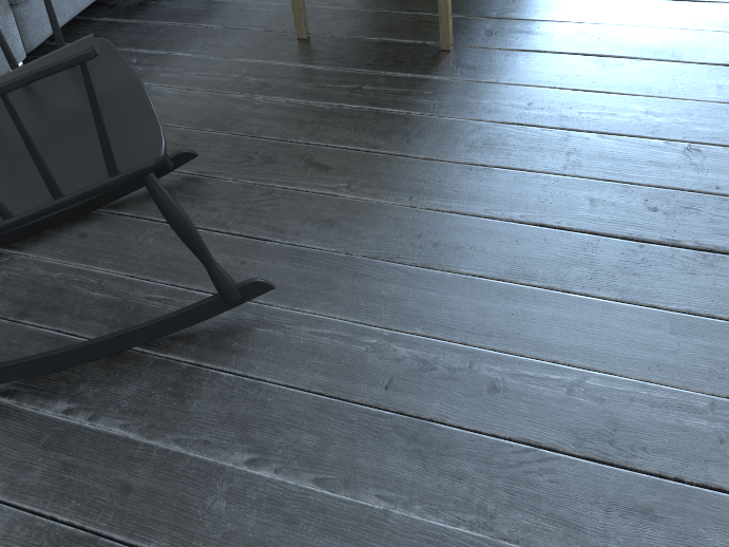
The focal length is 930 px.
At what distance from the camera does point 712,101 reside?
2151mm

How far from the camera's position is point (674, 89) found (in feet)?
7.23

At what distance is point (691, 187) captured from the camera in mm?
1930

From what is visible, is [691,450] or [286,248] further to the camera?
[286,248]

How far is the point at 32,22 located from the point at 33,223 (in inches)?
31.4

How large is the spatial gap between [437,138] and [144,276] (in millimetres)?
742

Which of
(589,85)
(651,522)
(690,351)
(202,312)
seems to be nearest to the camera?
(651,522)

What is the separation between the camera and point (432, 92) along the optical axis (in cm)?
230

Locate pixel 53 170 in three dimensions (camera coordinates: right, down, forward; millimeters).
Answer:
(-532, -173, 1552)

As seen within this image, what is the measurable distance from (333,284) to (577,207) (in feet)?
1.72

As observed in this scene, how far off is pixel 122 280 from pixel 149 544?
61 cm

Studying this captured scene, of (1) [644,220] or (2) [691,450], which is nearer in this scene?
(2) [691,450]

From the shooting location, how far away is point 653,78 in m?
2.25

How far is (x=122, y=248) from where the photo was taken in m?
1.95

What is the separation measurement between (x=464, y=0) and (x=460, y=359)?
139 centimetres

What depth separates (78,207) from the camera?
203cm

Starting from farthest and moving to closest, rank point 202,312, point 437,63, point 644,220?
1. point 437,63
2. point 644,220
3. point 202,312

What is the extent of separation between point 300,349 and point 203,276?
30 centimetres

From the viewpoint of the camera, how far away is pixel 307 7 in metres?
2.72

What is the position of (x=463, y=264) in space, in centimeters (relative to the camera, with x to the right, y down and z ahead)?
(19, -2, 182)

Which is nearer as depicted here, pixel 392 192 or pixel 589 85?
pixel 392 192

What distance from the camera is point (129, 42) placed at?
8.78 feet

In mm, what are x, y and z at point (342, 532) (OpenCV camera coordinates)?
(-34, 372, 1425)
